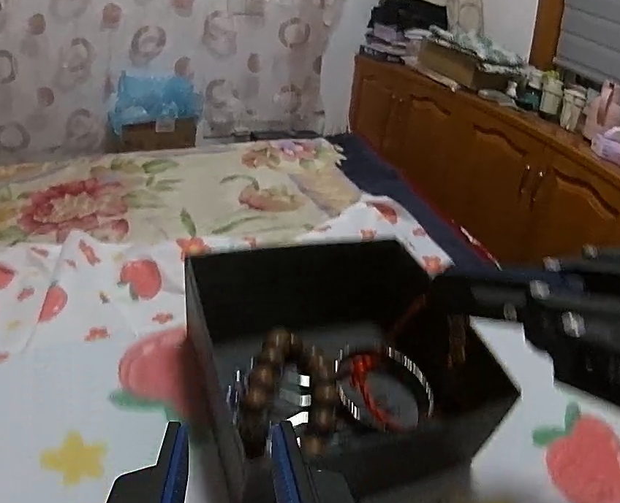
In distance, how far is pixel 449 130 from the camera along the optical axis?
1.699 metres

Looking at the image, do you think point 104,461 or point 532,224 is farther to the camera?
point 532,224

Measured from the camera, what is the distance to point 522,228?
144.3 centimetres

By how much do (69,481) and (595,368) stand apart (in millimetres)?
209

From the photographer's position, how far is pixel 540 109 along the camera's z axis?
159.9 cm

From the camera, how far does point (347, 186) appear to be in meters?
1.192

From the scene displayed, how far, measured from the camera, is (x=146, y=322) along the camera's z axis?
0.628 m

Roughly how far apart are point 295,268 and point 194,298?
0.229 feet

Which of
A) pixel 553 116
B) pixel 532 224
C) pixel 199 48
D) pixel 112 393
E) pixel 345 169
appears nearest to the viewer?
pixel 112 393

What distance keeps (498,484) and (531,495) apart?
0.071 feet

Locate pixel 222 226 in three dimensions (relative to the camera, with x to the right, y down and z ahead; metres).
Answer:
(-0.184, -0.054, 0.946)

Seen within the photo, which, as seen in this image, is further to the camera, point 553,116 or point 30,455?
point 553,116

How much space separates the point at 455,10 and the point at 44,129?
1922 mm

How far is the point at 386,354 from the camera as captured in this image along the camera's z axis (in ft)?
0.831

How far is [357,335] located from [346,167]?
42.33 inches

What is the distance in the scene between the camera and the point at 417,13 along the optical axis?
1.856 metres

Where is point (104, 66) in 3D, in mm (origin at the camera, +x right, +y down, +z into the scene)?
(-822, -826, 1661)

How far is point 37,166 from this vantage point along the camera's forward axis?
1084mm

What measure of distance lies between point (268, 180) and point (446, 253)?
48.8 cm

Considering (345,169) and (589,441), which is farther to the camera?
(345,169)

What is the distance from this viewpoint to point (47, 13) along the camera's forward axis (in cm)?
141.1

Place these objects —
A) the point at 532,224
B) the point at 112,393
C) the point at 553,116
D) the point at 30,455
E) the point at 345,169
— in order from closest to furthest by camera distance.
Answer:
1. the point at 30,455
2. the point at 112,393
3. the point at 345,169
4. the point at 532,224
5. the point at 553,116

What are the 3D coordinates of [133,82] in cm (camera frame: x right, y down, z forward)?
(-72.3, -75.8, 174.9)
